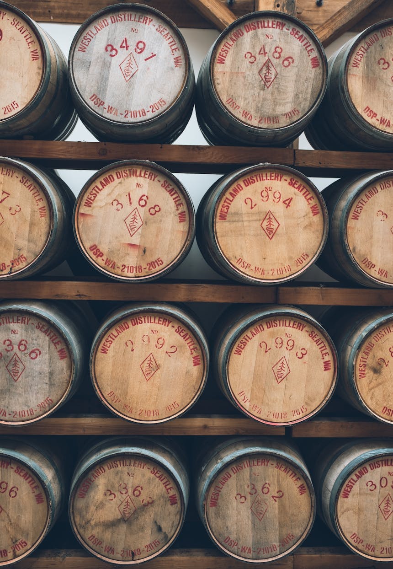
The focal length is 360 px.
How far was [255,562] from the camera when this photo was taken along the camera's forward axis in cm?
211

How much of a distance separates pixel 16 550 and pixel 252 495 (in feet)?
4.71

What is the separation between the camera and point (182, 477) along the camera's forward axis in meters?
2.19

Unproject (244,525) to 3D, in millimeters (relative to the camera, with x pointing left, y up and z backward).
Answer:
(-287, -1434, -2115)

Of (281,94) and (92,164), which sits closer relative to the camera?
(281,94)

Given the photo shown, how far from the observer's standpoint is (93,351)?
6.70 ft

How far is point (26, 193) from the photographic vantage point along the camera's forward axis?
2.00 metres

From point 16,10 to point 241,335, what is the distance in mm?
2173

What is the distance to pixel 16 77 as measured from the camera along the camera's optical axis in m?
1.97

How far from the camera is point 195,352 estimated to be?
6.85 feet

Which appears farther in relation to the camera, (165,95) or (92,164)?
(92,164)

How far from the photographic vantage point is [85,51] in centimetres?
195

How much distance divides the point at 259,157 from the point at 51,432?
84.6 inches

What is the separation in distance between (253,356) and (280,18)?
1.90m

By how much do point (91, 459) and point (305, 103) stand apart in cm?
243

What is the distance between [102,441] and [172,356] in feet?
2.51

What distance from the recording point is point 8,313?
2.04m

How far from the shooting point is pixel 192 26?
314 cm

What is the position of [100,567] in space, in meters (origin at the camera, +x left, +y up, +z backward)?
(0.61, -1.78, -2.23)

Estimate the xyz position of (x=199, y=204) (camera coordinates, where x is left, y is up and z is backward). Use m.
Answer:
(-0.02, 0.58, -2.59)
